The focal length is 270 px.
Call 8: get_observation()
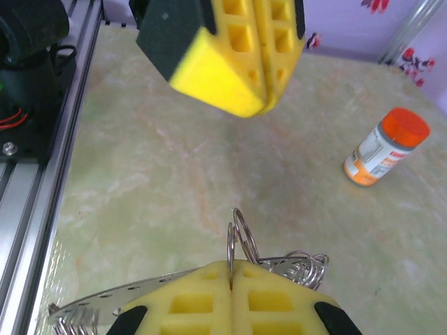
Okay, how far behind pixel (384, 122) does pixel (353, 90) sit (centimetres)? ~22.8 centimetres
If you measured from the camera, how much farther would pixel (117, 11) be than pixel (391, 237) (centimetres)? ~21.2 centimetres
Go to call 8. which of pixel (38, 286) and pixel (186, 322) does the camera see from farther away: pixel (38, 286)
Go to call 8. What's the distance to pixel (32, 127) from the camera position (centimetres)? ~31.6 centimetres
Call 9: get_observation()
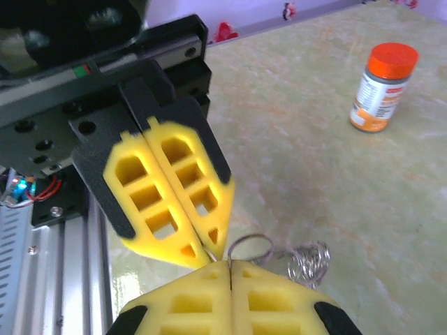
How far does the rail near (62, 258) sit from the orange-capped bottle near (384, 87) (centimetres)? ~43.8 centimetres
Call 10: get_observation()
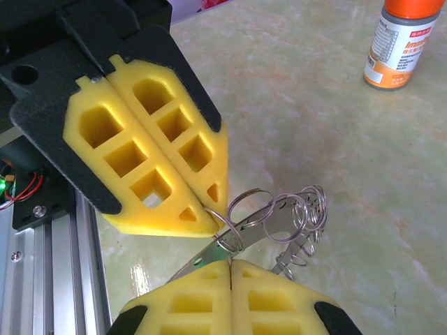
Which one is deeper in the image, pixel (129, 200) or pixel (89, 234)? pixel (89, 234)
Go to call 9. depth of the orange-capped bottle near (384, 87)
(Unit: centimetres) ~32.7 centimetres
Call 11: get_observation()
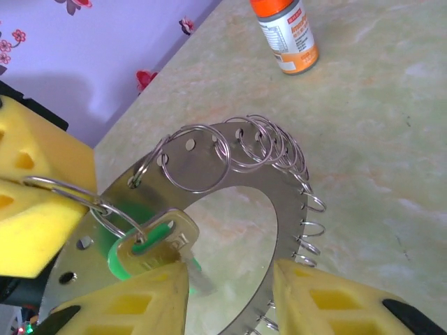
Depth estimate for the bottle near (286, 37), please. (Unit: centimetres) ~31.7 centimetres
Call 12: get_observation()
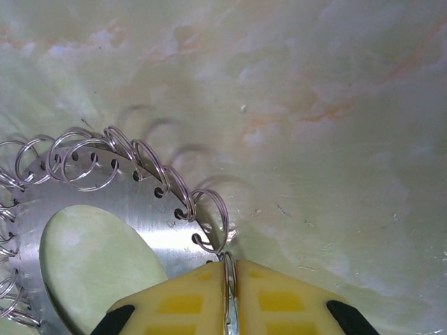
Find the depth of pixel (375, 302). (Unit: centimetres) ~8.7 centimetres
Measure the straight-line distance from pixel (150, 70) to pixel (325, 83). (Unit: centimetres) ~6.2 centimetres
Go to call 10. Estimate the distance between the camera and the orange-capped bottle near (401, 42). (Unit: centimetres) ~27.9 centimetres
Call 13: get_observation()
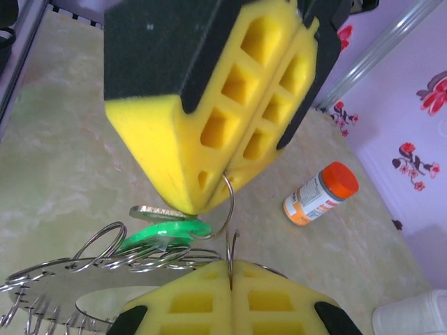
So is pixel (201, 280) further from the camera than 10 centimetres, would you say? no
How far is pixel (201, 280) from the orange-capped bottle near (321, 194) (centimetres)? ~33.1 centimetres
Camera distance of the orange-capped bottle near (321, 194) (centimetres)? ~37.6 centimetres
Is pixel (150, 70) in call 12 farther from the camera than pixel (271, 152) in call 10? no
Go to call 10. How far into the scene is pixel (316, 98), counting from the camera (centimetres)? ~34.6 centimetres
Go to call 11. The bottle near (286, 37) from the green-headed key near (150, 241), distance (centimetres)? ~30.0 centimetres
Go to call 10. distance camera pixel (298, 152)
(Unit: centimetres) ~30.5 centimetres
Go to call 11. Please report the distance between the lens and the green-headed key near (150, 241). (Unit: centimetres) ~9.8 centimetres
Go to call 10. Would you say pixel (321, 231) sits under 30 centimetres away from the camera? yes
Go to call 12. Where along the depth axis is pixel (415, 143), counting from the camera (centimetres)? ~7.4 centimetres
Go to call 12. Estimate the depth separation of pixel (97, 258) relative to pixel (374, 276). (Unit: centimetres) ~4.8 centimetres
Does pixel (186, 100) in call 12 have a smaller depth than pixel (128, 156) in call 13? yes
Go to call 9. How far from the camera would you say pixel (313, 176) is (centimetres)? ~35.2 centimetres
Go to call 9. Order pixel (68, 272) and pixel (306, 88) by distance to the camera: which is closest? pixel (68, 272)
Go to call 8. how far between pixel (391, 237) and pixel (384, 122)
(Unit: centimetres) ~14.9 centimetres
